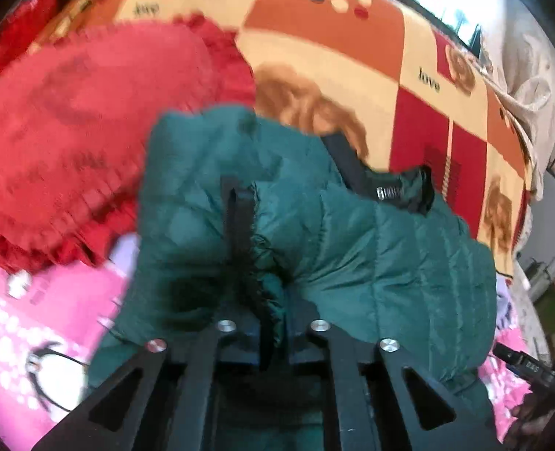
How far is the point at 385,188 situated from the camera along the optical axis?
22.7cm

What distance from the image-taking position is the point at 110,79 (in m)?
0.141

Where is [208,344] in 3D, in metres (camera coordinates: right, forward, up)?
(-0.023, 0.067, -0.041)

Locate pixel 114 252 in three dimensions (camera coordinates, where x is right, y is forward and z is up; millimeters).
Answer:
(-144, 162, -23)

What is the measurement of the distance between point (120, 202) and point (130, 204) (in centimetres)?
1.2

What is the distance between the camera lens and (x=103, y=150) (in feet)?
0.474

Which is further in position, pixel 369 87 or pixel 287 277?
pixel 369 87

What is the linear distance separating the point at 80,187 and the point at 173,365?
17.0cm

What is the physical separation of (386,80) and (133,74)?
0.340 m

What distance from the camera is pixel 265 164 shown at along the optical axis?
16.6 centimetres

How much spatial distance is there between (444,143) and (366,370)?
40.0 cm

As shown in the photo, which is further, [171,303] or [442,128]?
[442,128]

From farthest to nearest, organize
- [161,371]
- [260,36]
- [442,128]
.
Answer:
[442,128] → [260,36] → [161,371]

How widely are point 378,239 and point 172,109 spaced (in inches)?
8.66

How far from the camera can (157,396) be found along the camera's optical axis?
0.154 ft

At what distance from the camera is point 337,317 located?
0.126 meters

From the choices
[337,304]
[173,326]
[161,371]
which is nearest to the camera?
[161,371]

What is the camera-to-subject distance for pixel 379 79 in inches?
10.48

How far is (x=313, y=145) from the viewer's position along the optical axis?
0.217 metres

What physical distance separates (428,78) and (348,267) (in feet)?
1.266

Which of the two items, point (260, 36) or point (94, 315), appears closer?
point (94, 315)

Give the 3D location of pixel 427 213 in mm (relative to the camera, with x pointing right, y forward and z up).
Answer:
(192, 242, 16)

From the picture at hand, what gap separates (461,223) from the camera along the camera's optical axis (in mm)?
266
